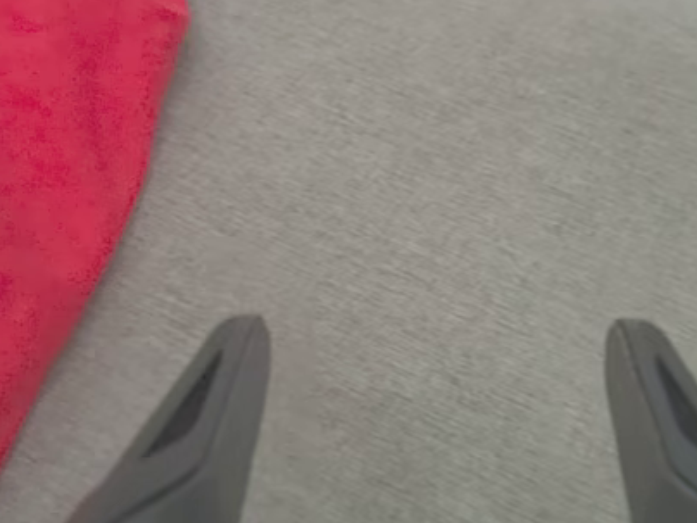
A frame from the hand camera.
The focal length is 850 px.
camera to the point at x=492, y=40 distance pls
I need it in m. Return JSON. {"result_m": 0.305}
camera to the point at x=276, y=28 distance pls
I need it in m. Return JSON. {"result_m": 0.305}
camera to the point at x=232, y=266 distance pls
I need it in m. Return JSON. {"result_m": 0.240}
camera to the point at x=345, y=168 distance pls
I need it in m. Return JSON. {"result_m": 0.262}
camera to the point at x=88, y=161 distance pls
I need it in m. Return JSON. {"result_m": 0.241}
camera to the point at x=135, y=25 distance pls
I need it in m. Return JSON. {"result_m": 0.267}
